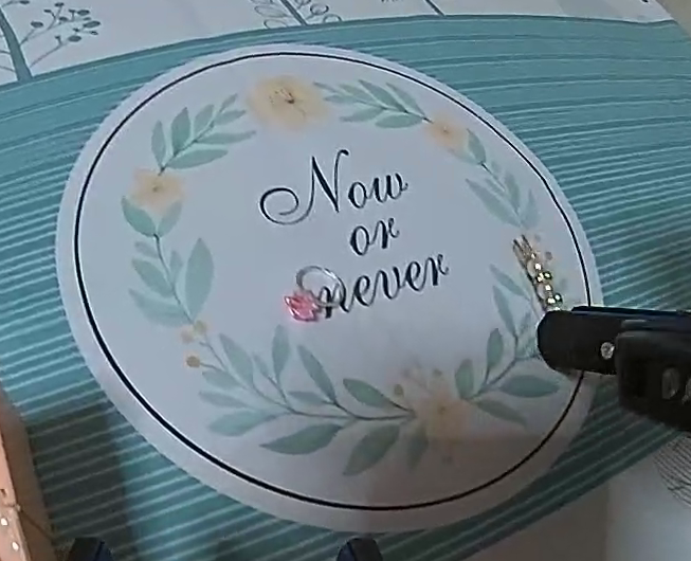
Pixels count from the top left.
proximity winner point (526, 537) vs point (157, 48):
point (526, 537)
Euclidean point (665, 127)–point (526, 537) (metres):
0.25
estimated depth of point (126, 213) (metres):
0.21
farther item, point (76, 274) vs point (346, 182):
point (346, 182)
